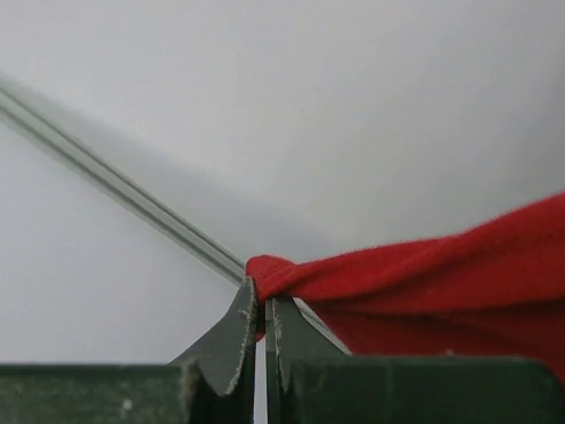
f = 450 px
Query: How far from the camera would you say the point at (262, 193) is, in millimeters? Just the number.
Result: 673
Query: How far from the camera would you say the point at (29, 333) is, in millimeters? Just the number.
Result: 658
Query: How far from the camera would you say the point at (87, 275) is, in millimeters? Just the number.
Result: 658
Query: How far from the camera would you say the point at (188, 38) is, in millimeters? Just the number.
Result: 544
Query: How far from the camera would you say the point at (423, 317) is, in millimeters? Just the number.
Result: 175
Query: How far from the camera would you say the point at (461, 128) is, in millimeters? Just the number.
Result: 625
